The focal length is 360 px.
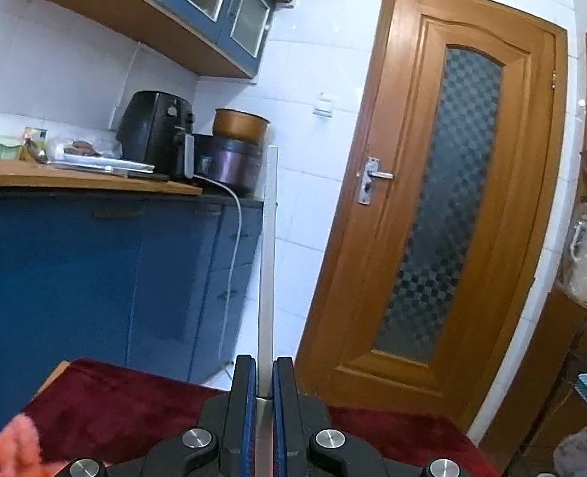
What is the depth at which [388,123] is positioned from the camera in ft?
4.327

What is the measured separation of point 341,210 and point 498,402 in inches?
41.82

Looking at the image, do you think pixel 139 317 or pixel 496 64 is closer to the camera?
pixel 139 317

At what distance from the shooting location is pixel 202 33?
1.085m

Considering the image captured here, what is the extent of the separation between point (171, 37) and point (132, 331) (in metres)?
1.004

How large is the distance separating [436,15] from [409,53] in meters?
0.250

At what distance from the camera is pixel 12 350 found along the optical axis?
1.652ft

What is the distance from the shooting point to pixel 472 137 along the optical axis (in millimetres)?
1274

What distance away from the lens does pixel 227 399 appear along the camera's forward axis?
0.306 feet

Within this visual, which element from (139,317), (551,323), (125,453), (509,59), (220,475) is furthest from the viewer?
(509,59)

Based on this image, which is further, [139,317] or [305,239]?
[305,239]

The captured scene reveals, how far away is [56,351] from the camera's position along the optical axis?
0.619 metres

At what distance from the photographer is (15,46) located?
2.366 ft

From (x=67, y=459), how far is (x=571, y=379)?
723 millimetres

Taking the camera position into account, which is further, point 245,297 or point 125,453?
point 245,297

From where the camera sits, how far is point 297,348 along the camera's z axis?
156.1 cm

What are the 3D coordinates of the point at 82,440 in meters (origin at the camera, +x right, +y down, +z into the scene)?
(-0.196, 0.186, 0.261)

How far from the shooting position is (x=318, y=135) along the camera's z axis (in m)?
1.490

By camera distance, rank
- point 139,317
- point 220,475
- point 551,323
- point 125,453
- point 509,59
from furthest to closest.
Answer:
1. point 509,59
2. point 551,323
3. point 139,317
4. point 125,453
5. point 220,475

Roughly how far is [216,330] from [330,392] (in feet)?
1.796

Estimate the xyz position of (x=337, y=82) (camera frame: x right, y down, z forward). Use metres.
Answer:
(0.194, -0.664, 1.447)

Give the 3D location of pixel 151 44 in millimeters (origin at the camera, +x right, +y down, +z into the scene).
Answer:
(-533, -771, 1201)

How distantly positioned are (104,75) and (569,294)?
178.2 centimetres
